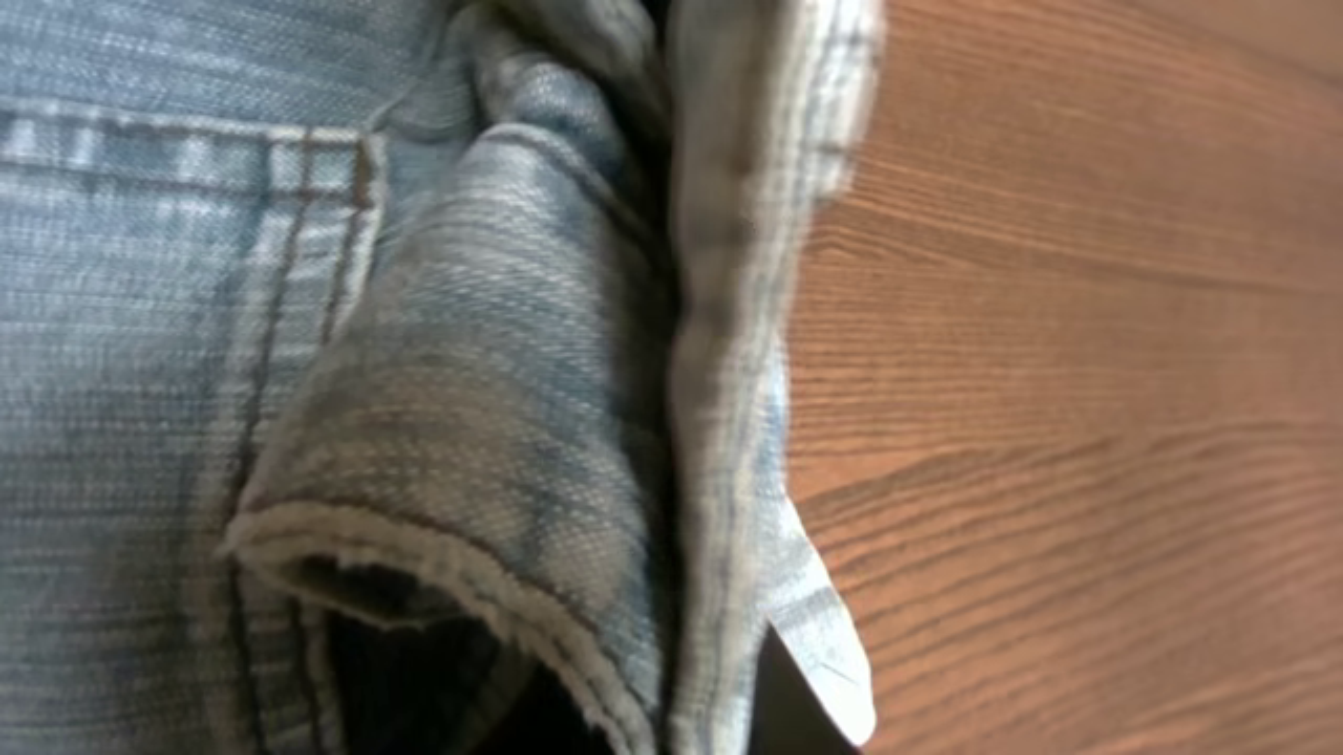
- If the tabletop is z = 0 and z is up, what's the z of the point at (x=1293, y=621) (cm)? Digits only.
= 0.0
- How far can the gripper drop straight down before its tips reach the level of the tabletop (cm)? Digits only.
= 10.7
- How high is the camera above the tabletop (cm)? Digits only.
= 19.8
